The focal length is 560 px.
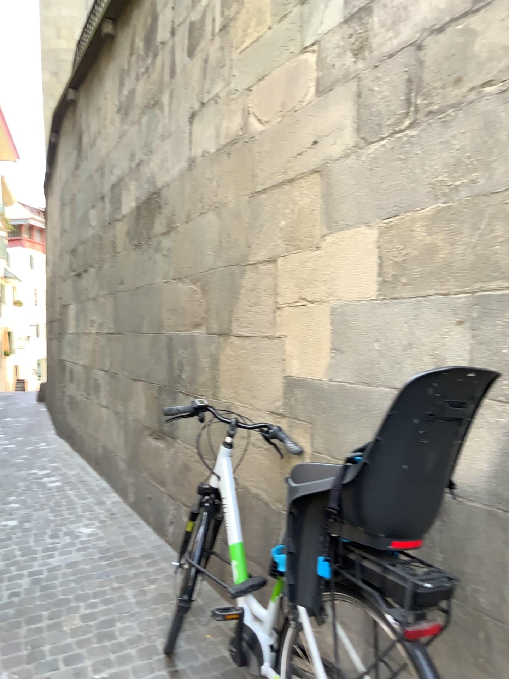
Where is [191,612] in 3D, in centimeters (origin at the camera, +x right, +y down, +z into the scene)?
(-31, 133, 272)

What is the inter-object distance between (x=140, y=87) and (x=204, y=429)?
2813 millimetres

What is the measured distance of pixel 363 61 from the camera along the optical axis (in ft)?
6.59

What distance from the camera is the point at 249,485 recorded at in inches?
101

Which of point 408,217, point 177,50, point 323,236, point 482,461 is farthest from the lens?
point 177,50

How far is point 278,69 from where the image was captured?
8.21 ft

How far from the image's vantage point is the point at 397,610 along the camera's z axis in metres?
1.37

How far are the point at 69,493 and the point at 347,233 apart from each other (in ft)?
12.5

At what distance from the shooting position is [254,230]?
2.68 m

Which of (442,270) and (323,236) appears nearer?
(442,270)

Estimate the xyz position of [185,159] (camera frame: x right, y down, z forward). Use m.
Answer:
(-0.43, -1.09, 3.44)

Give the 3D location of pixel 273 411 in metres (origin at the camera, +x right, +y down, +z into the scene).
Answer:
(0.08, 0.33, 2.51)

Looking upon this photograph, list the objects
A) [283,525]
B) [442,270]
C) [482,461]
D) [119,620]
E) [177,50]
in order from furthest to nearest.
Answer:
[177,50]
[119,620]
[283,525]
[442,270]
[482,461]

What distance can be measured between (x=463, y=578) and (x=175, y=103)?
3169 millimetres

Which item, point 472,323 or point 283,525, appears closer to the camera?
point 472,323

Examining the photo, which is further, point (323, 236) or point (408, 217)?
point (323, 236)

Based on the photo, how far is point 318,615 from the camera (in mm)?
1624

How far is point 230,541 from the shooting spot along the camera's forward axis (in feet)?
7.26

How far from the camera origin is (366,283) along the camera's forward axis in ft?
6.53

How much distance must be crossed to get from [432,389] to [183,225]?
248cm

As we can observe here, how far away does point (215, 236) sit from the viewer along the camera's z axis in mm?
3074

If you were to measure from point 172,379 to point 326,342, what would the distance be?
173 cm

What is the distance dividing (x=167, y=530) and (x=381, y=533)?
2.35 m
